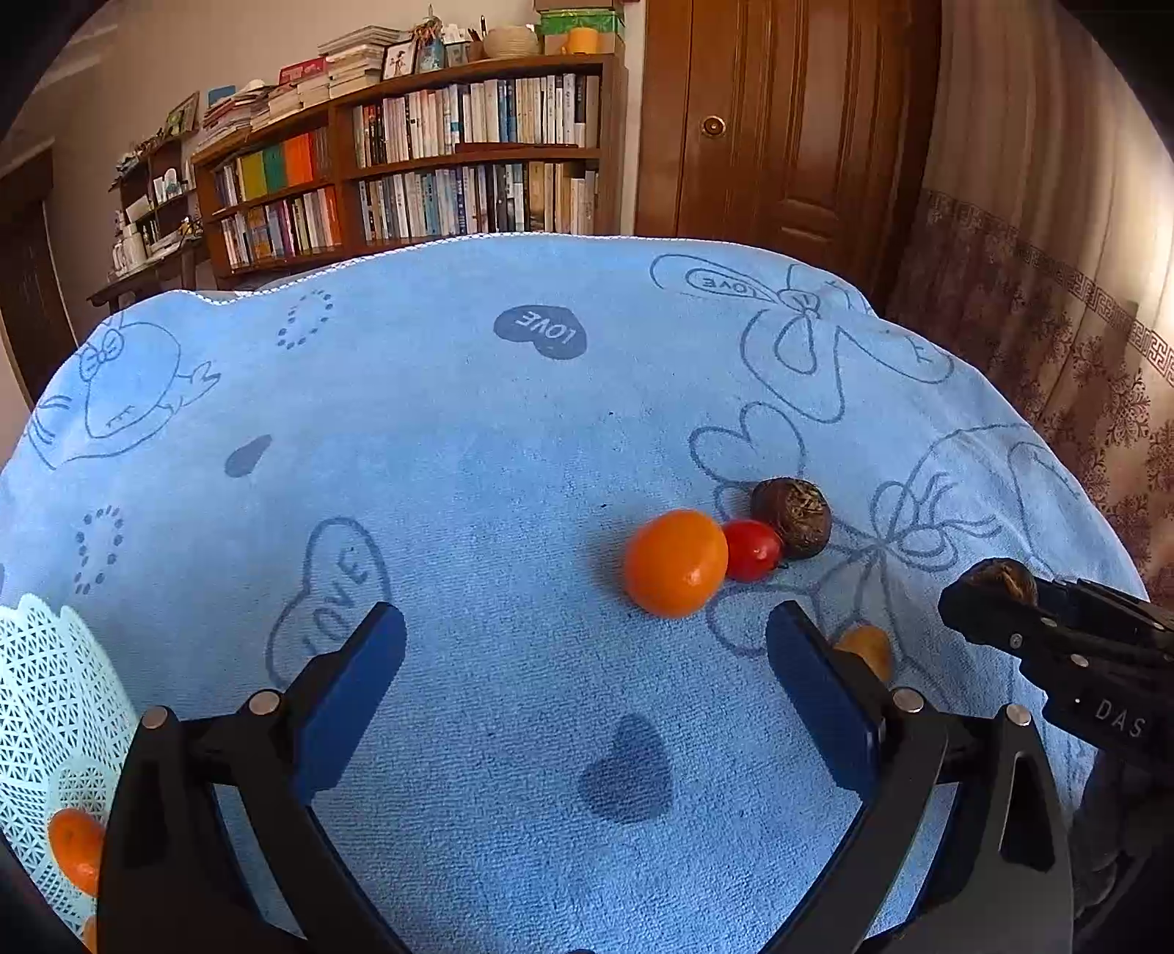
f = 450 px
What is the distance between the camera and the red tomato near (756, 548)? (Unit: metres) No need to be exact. It's roughly 0.17 metres from the lens.
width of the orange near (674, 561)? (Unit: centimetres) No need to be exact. 4 centimetres or so.
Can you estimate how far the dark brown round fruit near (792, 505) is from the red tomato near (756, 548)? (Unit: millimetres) Roughly 33 millimetres in a straight line.
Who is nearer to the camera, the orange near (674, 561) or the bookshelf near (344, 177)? The orange is in front.
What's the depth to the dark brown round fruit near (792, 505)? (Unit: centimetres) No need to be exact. It's roughly 18 centimetres from the lens.
